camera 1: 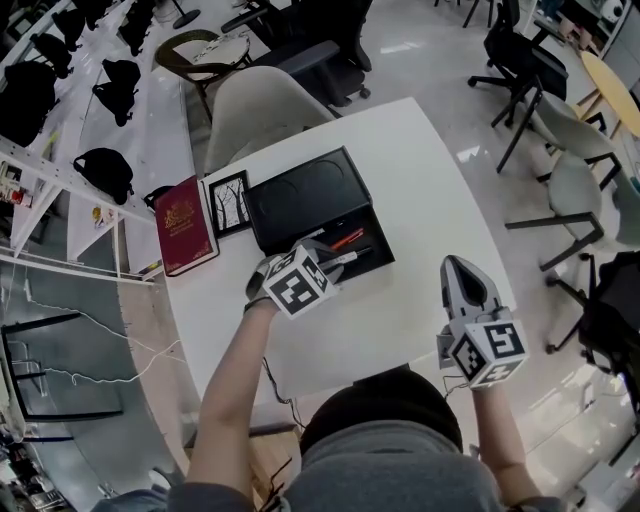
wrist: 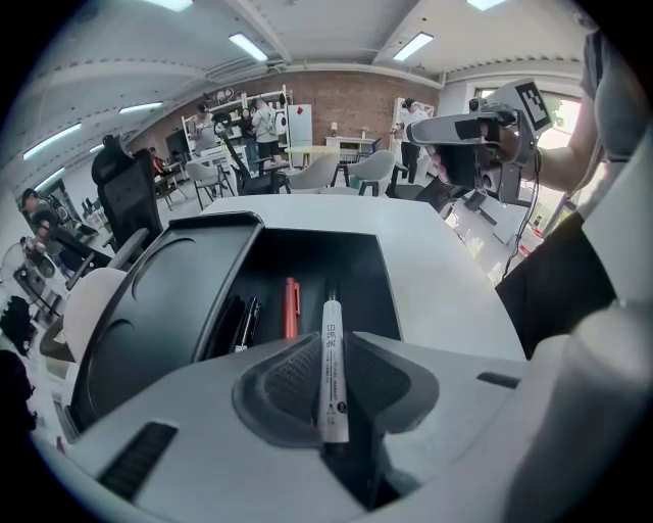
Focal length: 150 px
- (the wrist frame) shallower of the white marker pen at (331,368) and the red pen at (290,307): the white marker pen
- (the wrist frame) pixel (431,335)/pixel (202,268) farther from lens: pixel (431,335)
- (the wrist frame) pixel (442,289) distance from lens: 17.3 cm
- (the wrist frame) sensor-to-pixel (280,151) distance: 307.2 cm
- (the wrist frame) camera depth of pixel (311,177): 100.9 cm
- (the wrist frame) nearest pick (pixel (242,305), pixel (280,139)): pixel (242,305)
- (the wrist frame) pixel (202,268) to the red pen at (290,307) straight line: 8.4 cm
